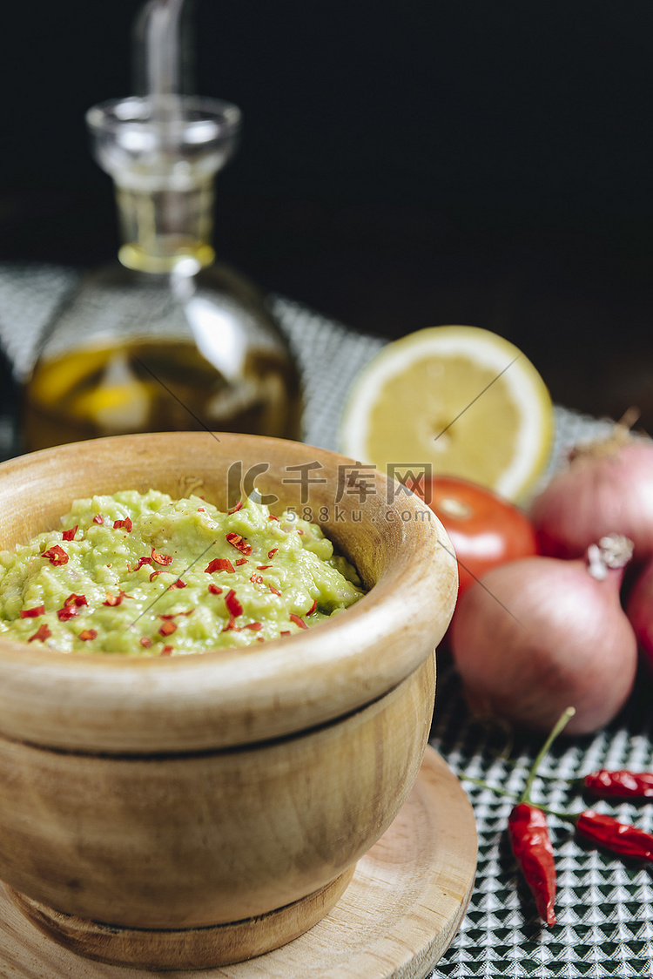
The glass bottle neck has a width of 3 cm.
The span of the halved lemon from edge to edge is 7 cm.
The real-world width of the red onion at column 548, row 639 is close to 6 cm.
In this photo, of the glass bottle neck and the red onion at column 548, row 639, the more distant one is the glass bottle neck.
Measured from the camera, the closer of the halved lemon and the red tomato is the red tomato.
